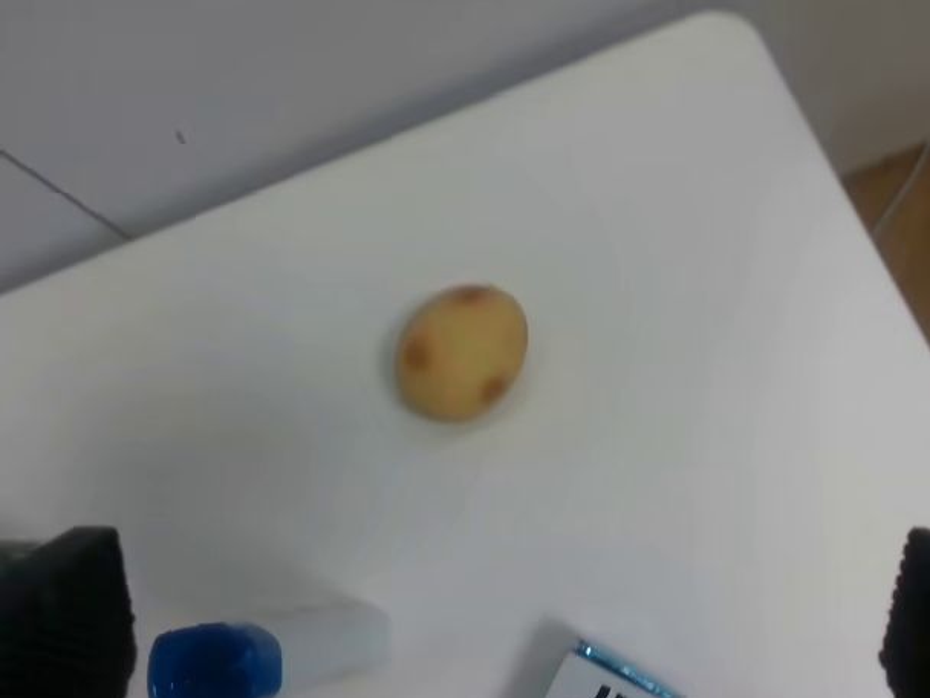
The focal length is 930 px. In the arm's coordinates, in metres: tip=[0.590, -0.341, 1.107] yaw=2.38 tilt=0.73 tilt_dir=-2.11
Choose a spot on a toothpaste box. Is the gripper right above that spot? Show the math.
Toothpaste box: at (600, 692)
Spot straight below the gripper: (612, 648)
Offset right in the picture ~ -0.005 m
Offset up in the picture ~ -0.019 m
Picture right, in the arm's axes = (cos(yaw), sin(yaw)) = (cos(2.38), sin(2.38)) = (-0.724, 0.690)
Picture up, in the arm's axes = (-sin(yaw), cos(yaw)) = (-0.690, -0.724)
Move = offset right * picture right + offset up * picture up = -0.005 * (-0.724, 0.690) + (-0.019) * (-0.690, -0.724) = (0.017, 0.010) m
Target = tip + move = (0.590, -0.341) + (0.017, 0.010) = (0.607, -0.331) m
Length of the move = sqrt(0.017**2 + 0.010**2) = 0.01972 m
Lined up (within 0.02 m)? 0.01972 < 0.02, so yes
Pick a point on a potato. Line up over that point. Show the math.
Potato: at (464, 342)
Spot straight below the gripper: (612, 648)
Offset right in the picture ~ -0.062 m
Offset up in the picture ~ 0.140 m
Picture right, in the arm's axes = (cos(yaw), sin(yaw)) = (cos(2.38), sin(2.38)) = (-0.724, 0.690)
Picture up, in the arm's axes = (-sin(yaw), cos(yaw)) = (-0.690, -0.724)
Move = offset right * picture right + offset up * picture up = -0.062 * (-0.724, 0.690) + 0.140 * (-0.690, -0.724) = (-0.052, -0.144) m
Target = tip + move = (0.590, -0.341) + (-0.052, -0.144) = (0.538, -0.485) m
Length of the move = sqrt((-0.052)**2 + (-0.144)**2) = 0.153 m
Already lined up (within 0.02 m)? 0.153 >= 0.02, so no
